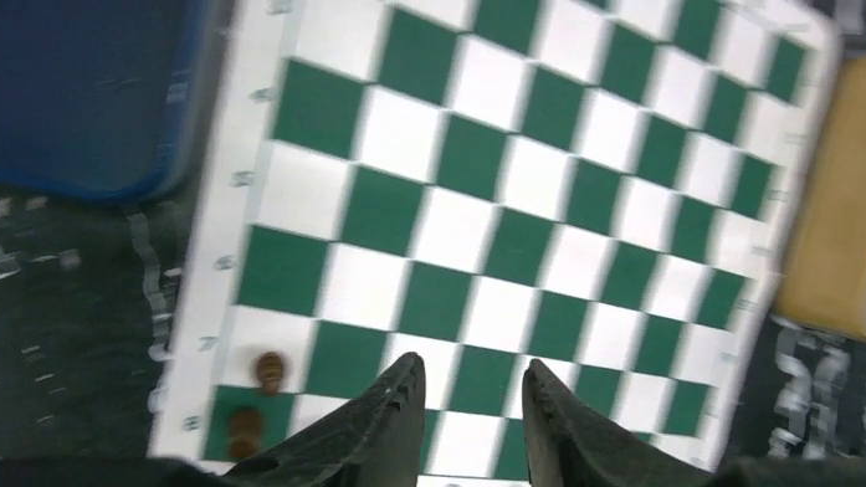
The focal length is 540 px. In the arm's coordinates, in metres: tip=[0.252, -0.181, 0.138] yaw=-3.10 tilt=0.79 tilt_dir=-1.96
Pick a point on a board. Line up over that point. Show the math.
Board: pixel (506, 168)
Going straight down, the gripper lands at: (378, 299)
Offset right in the picture ≈ 0.067 m
Offset up in the picture ≈ 0.062 m
Picture right, in the arm's axes = (cos(yaw), sin(yaw)) = (cos(-3.10), sin(-3.10)) = (-0.999, -0.042)
Picture up, in the arm's axes = (-sin(yaw), cos(yaw)) = (0.042, -0.999)
Move = offset right × picture right + offset up × picture up = 0.067 × (-0.999, -0.042) + 0.062 × (0.042, -0.999) = (-0.064, -0.065) m
Target = tip + move = (0.252, -0.181) + (-0.064, -0.065) = (0.188, -0.246) m
Length of the move = √((-0.064)² + (-0.065)²) = 0.091 m
Lined up already (within 0.02 m)? 0.091 ≥ 0.02, so no
